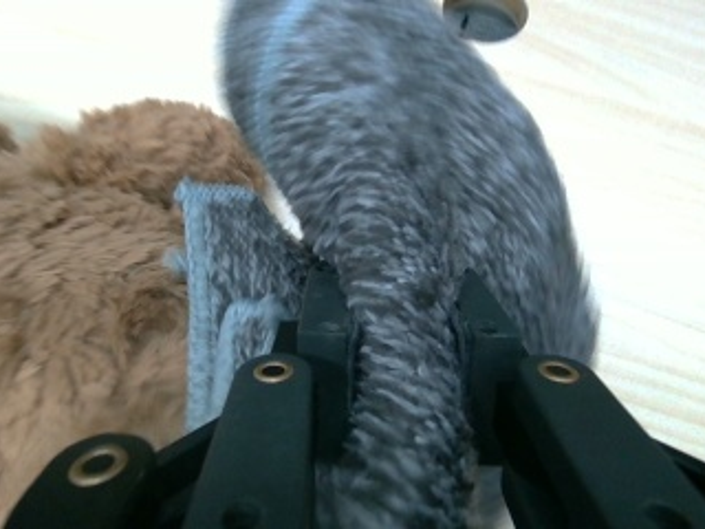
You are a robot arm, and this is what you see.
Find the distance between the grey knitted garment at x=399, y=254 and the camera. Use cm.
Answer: 9 cm
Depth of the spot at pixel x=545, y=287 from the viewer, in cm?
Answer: 11 cm
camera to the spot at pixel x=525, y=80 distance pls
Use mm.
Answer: 265 mm
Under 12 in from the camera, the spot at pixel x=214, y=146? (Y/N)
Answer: Y
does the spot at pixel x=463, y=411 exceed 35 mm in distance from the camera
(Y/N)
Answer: Y
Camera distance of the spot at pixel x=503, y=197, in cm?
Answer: 11 cm
